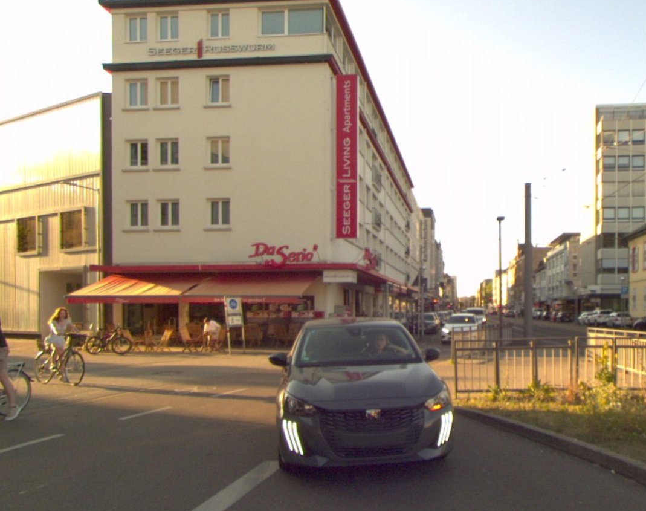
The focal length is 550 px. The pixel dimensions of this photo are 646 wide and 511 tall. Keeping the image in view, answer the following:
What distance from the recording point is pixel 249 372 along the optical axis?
49.0 ft

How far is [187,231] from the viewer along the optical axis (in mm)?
27118

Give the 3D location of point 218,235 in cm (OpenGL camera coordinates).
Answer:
(-456, 78, -2672)

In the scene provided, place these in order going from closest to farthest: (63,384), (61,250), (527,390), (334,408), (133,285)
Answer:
(334,408) < (527,390) < (63,384) < (133,285) < (61,250)

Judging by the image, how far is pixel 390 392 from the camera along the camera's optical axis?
509cm

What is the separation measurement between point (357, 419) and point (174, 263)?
23583 mm

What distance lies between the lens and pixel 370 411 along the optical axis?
479 cm

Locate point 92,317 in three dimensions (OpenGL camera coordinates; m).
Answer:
(-10.80, -3.14, -28.64)

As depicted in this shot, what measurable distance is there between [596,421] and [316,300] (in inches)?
783

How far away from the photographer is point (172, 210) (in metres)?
27.8

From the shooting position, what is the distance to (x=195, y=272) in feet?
85.1

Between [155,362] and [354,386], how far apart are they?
1516 cm

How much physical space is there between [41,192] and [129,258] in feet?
23.6

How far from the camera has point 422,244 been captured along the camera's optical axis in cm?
7801

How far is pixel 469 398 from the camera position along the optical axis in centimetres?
846

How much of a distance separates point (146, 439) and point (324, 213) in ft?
61.0

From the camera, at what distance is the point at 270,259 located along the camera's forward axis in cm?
2597

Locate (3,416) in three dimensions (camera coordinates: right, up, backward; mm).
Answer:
(-4509, -2365, -8650)

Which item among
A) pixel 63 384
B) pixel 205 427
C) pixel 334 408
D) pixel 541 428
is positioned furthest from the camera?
pixel 63 384

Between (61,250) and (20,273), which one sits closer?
(61,250)

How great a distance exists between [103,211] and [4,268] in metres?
9.15

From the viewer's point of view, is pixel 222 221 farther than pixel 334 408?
Yes

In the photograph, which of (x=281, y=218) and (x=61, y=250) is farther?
(x=61, y=250)
